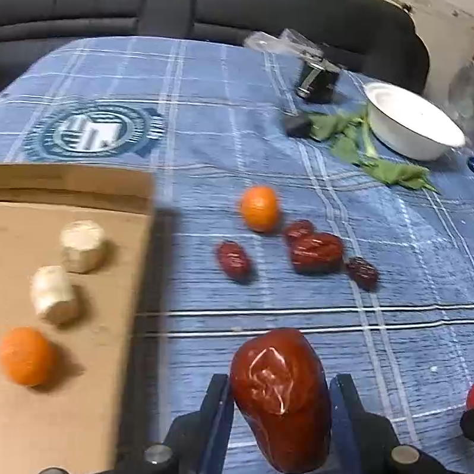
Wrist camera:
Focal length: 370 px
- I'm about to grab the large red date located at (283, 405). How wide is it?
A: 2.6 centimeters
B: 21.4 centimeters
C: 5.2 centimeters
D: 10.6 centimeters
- A
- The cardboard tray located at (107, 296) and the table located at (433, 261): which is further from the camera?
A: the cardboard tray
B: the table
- B
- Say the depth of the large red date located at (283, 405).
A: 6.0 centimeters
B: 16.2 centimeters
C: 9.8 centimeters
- C
